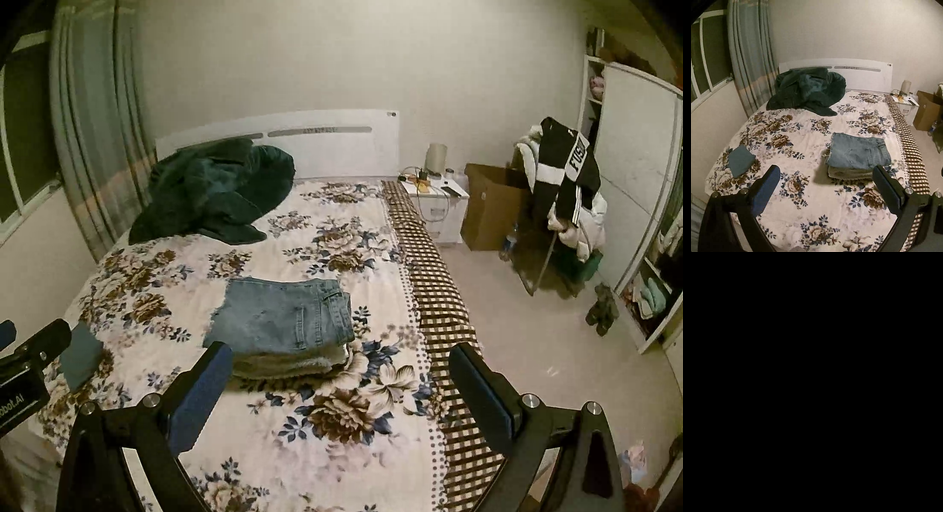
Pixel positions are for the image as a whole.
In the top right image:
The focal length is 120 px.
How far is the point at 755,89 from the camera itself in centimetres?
160.9

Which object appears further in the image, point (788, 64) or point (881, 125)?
point (788, 64)

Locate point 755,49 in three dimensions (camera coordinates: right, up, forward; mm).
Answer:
(-973, 1208, 1398)

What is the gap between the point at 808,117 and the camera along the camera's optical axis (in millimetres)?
1253

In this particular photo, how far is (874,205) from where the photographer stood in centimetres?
47.1

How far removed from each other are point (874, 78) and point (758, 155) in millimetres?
1847

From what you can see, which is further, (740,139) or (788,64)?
(788,64)

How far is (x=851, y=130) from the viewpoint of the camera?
102.0 centimetres

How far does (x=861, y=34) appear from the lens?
1.23 m

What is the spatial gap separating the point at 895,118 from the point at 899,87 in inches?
33.91

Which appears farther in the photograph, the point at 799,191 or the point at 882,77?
the point at 882,77

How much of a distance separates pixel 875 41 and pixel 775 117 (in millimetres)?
1708

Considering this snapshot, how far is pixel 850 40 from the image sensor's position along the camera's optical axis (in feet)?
4.41

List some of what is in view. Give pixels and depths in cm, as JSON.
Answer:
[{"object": "white headboard", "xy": [865, 76], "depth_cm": 162.2}, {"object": "small folded teal cloth", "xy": [740, 162], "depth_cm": 81.8}, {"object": "folded pale fleecy garment", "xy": [850, 173], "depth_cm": 52.9}, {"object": "floral bedspread", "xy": [809, 193], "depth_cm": 64.5}, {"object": "dark green blanket", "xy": [807, 91], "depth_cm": 128.7}]

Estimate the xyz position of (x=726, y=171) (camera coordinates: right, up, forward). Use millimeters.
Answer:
(-808, -386, 773)

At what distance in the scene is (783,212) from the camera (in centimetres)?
55.7

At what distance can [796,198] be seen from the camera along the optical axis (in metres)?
0.63

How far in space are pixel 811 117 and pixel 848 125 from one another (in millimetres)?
384
